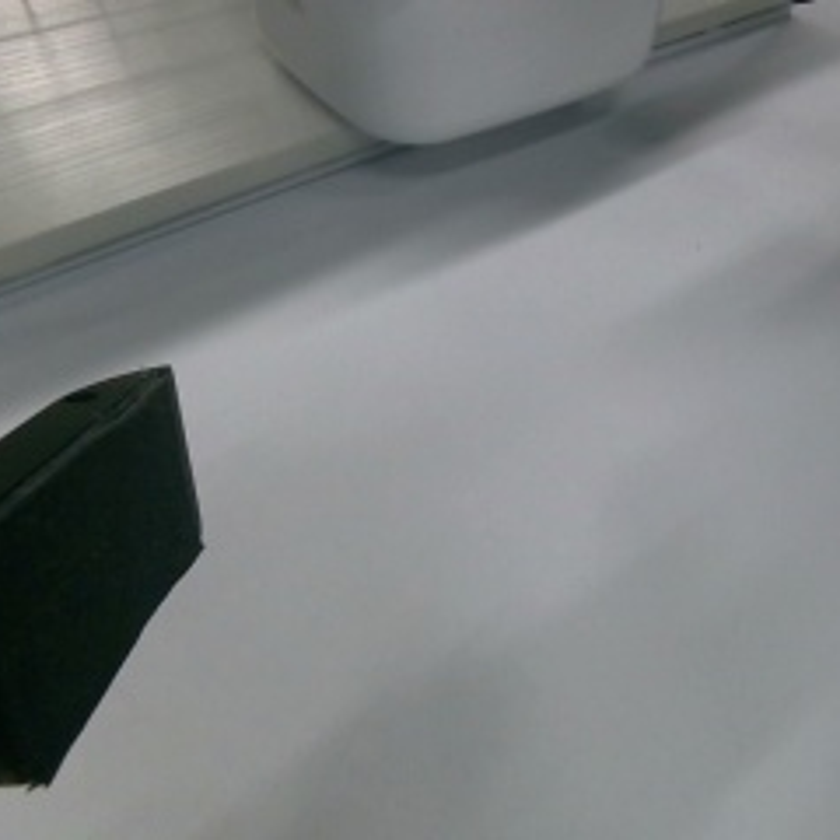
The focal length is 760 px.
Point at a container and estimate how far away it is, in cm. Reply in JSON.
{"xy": [453, 57], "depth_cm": 21.6}
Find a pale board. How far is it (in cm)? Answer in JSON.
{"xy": [15, 194], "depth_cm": 21.0}
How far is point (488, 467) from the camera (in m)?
0.178
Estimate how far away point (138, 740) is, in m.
0.135
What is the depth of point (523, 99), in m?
0.241
